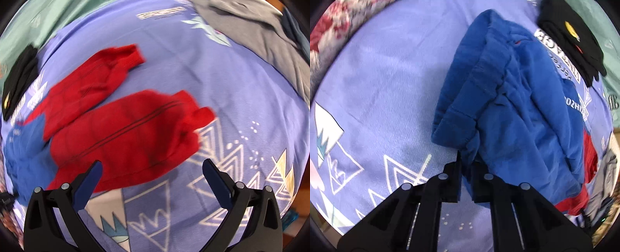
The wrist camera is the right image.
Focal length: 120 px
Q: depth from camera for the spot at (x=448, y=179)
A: 0.075 metres
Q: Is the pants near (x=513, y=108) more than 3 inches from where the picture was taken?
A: yes
